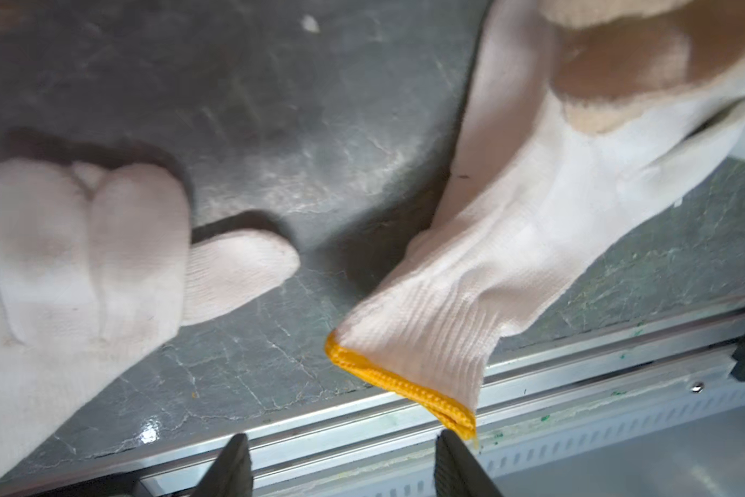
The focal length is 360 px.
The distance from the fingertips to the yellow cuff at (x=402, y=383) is 0.056 meters.
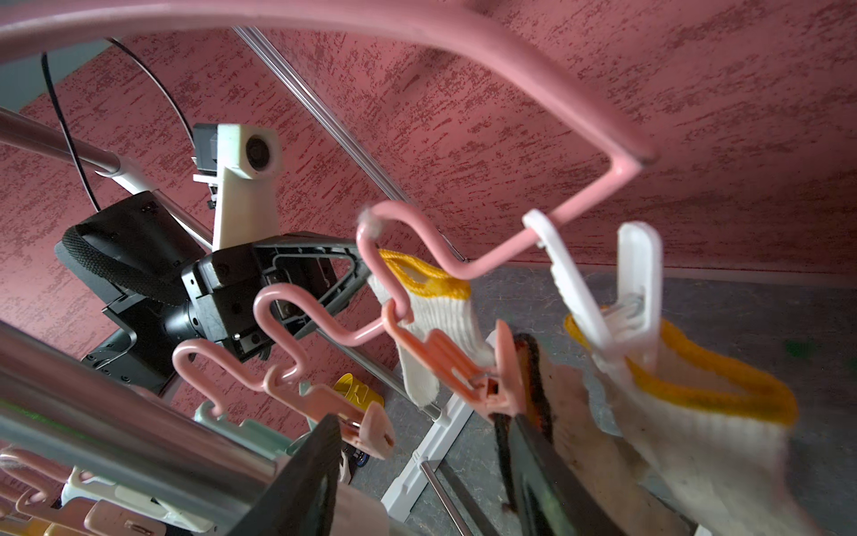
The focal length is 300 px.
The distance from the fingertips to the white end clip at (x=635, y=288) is 0.083 meters.
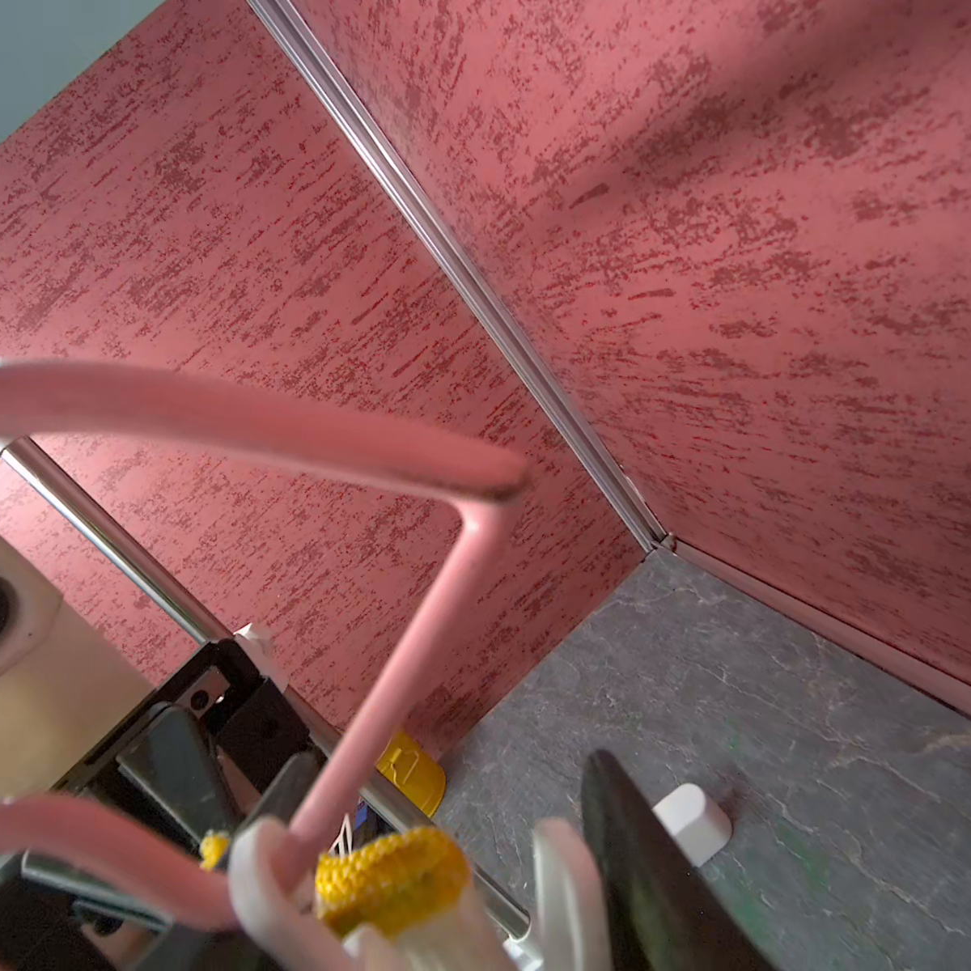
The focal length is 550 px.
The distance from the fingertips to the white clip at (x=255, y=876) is 0.037 meters.
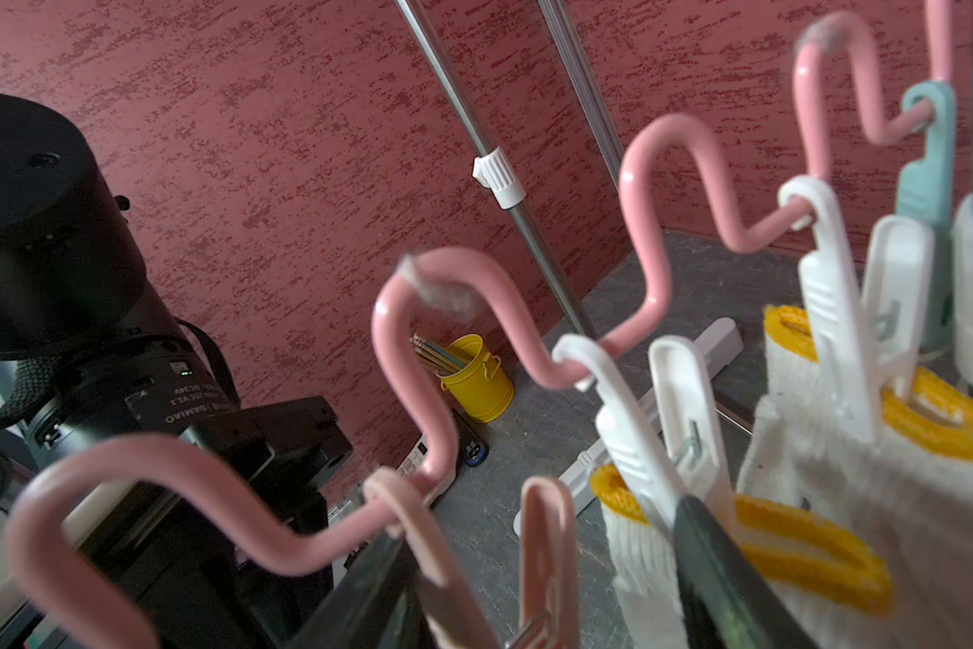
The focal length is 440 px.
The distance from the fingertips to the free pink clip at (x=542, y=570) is 0.010 meters.
